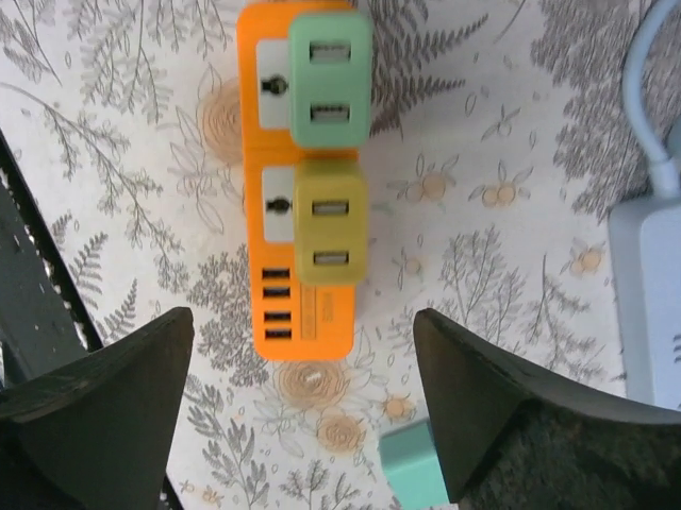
Euclidean the point at (483, 329)–the point at (380, 78) (cm)	14.5
camera depth of the point at (511, 473) (cm)	8.1
camera range to the point at (483, 329) (cm)	26.1
est. distance the point at (395, 380) to the point at (511, 473) (cm)	19.1
the point at (260, 57) camera range (cm)	18.0
the point at (380, 78) observed depth (cm)	21.4
